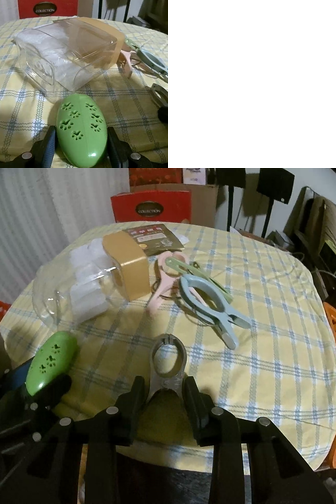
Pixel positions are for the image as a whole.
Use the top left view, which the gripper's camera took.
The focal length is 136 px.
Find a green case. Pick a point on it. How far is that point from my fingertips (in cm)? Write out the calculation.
Where the fingertips would meet: at (80, 130), depth: about 13.1 cm
Green case: at (81, 132), depth: about 9.9 cm
Forward = object depth - fingertip depth = 9.9 - 13.1 = -3.2 cm
Right of the fingertips: about 0.1 cm
Down from the fingertips: about -0.7 cm
Straight-line distance = sqrt(forward^2 + right^2 + down^2) = sqrt((-3.2)^2 + 0.1^2 + (-0.7)^2) = 3.3 cm
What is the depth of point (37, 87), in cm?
16.5
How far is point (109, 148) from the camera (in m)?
0.096
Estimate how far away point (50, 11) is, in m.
0.558
